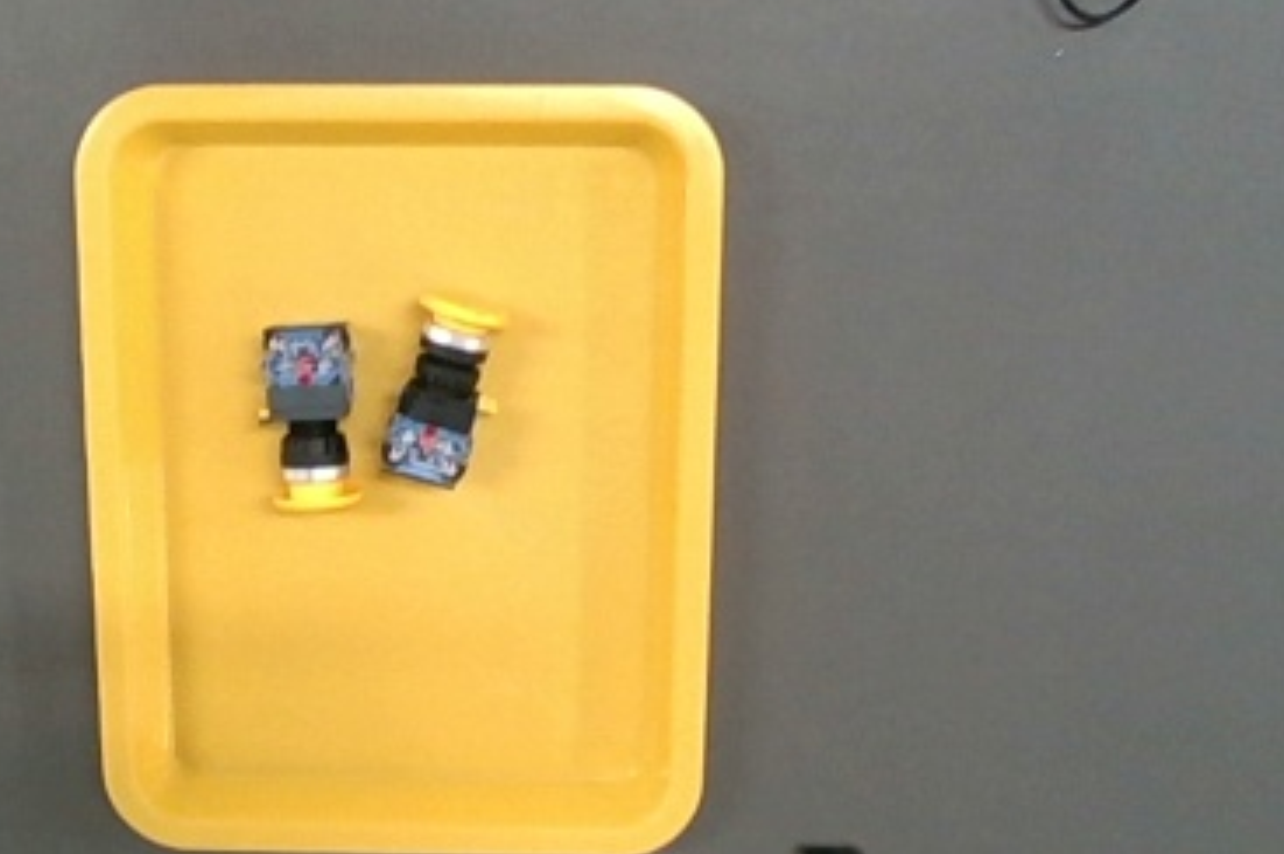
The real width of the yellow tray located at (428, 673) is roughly 0.27 m.
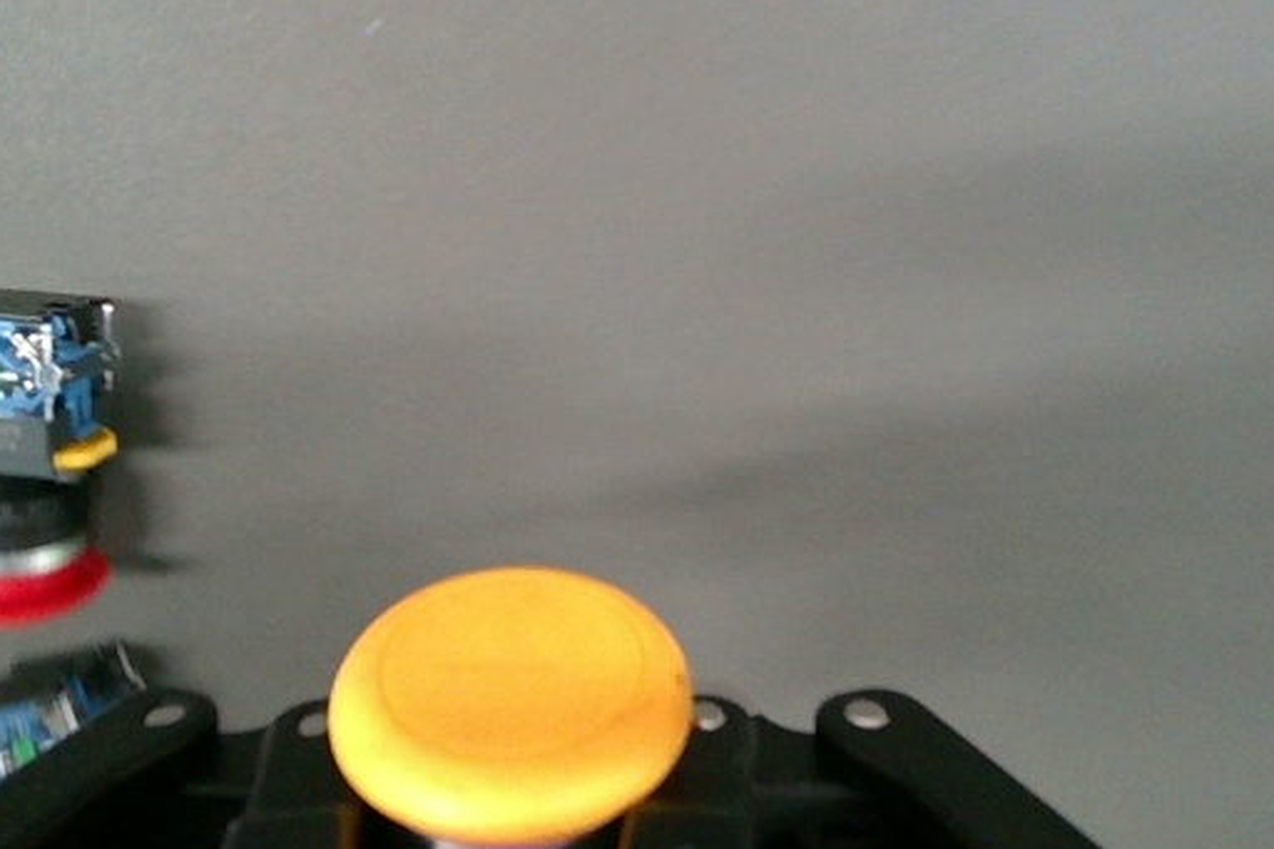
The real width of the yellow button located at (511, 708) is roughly 0.04 m.
